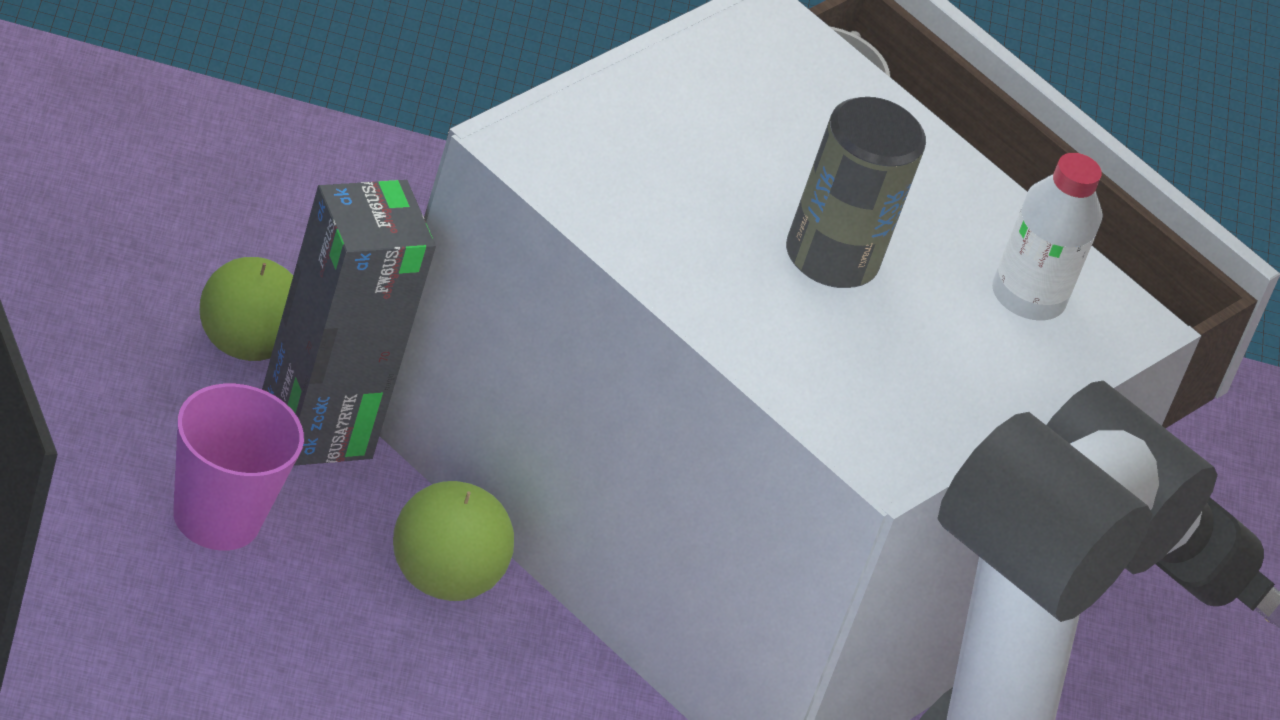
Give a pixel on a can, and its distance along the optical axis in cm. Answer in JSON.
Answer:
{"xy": [855, 192], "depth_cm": 357.6}

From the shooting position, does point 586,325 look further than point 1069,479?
Yes

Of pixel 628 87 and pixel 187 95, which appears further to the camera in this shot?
pixel 187 95

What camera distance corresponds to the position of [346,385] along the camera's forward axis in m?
3.753

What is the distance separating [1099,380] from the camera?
3.637m

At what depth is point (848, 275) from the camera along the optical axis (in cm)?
362.8

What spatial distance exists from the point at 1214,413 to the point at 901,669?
490mm

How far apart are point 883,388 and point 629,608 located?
26.4cm

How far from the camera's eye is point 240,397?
146.38 inches

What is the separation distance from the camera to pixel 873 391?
357.6 cm

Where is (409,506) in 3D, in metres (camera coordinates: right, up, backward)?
(-0.158, -0.101, -3.713)

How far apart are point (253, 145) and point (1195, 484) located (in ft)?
2.786

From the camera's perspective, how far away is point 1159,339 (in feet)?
12.081

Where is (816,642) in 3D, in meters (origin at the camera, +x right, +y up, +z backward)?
(0.117, -0.187, -3.590)

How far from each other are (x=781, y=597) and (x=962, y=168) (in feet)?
1.174

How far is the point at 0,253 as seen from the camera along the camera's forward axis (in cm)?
387.8

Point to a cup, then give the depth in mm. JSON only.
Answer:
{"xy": [231, 462], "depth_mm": 3750}

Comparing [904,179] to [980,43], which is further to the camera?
[980,43]

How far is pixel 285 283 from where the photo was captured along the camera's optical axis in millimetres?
3830
